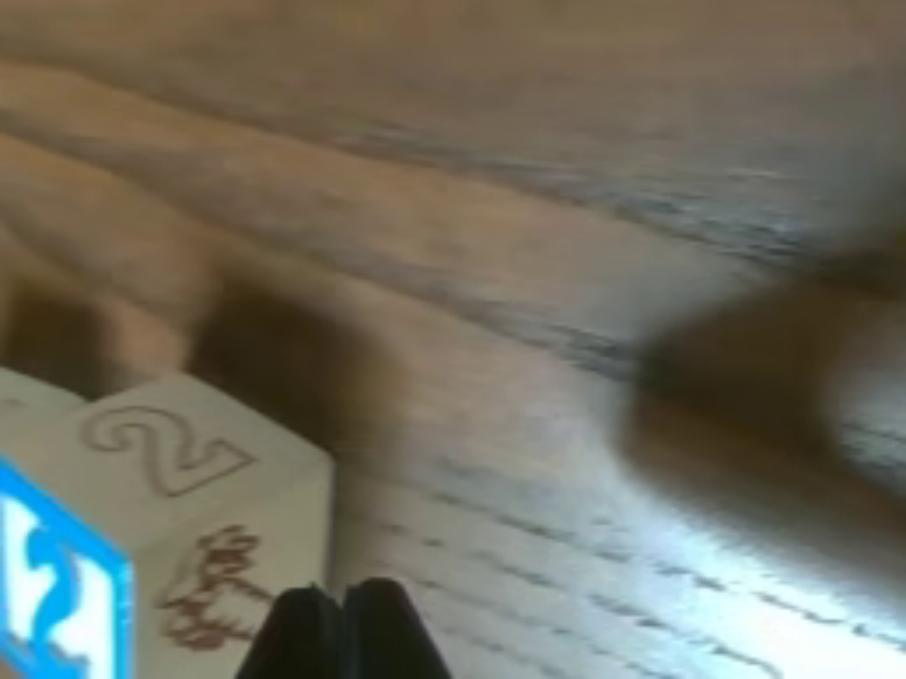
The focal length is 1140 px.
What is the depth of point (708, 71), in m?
0.09
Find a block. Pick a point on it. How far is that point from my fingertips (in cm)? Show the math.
Where the fingertips would meet: at (322, 670), depth ≈ 9.5 cm
Block: at (152, 498), depth ≈ 12.3 cm
Forward = object depth - fingertip depth = 12.3 - 9.5 = 2.8 cm
Right of the fingertips ≈ -1.8 cm
Down from the fingertips ≈ -0.8 cm
Total distance = sqrt(forward^2 + right^2 + down^2) = sqrt(2.8^2 + (-1.8)^2 + (-0.8)^2) = 3.4 cm
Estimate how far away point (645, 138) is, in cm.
9.6
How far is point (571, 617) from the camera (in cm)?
11.4
